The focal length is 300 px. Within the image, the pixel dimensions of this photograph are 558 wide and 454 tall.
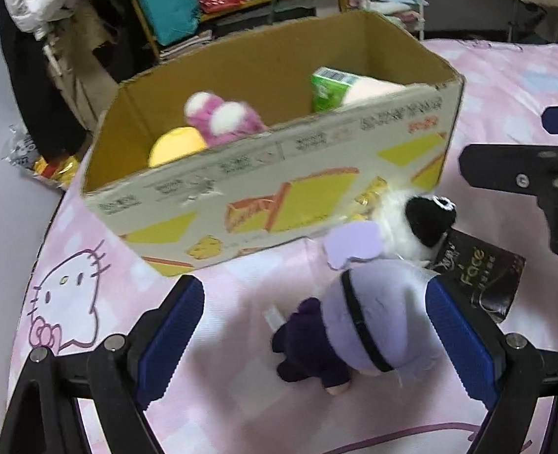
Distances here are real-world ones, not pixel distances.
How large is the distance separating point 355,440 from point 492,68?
1.527 ft

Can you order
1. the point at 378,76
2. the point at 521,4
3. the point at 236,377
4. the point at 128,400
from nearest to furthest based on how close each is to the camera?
the point at 128,400
the point at 236,377
the point at 378,76
the point at 521,4

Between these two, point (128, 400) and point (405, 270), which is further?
point (405, 270)

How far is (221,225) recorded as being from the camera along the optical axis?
7.80 inches

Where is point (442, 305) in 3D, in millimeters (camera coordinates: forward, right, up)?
(93, 56, -29)

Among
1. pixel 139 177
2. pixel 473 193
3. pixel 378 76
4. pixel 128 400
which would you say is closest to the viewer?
pixel 128 400

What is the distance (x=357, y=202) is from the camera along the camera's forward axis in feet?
0.704

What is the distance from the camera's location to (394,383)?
16.3 cm

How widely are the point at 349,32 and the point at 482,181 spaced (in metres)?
0.211

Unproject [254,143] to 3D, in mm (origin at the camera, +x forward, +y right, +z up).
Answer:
(147, -13, 41)

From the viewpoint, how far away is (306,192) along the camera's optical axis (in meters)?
0.191

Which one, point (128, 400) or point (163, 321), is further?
point (163, 321)

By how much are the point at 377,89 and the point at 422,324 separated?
0.156 metres

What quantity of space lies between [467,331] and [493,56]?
482mm

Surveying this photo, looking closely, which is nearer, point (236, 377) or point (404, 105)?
point (404, 105)

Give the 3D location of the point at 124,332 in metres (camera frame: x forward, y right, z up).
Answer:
(0.224, -0.133, -0.091)

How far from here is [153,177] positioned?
0.149 meters

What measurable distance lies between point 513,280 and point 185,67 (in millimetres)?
308

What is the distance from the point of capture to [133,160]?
23.7cm

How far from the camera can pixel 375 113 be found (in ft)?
0.489

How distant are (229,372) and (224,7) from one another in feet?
3.322

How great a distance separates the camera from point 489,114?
25.9 cm

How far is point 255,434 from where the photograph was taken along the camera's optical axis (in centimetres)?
16.5
